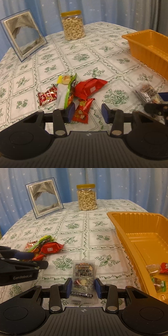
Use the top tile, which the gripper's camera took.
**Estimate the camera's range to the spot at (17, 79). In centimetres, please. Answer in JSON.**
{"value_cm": 26.4}

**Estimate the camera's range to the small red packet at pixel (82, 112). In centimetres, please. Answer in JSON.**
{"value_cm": 15.3}

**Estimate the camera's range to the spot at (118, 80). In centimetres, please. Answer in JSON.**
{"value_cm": 20.8}

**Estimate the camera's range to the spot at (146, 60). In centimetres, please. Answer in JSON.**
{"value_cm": 22.0}

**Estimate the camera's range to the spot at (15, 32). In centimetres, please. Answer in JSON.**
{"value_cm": 27.4}

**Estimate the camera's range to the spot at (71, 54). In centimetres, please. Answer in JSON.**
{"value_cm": 31.4}

